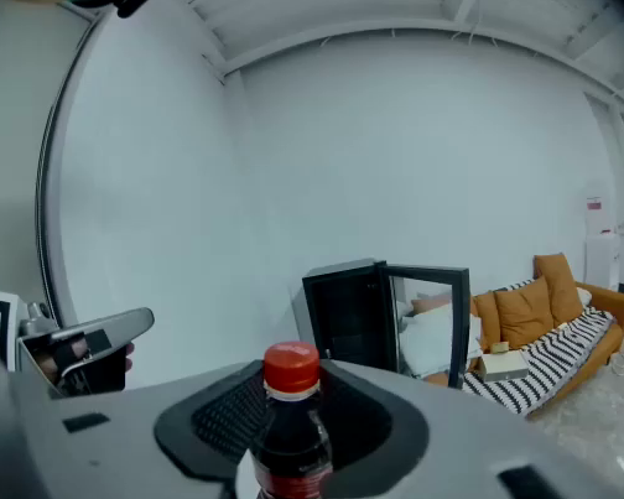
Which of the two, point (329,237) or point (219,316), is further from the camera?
Point (329,237)
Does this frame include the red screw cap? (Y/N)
Y
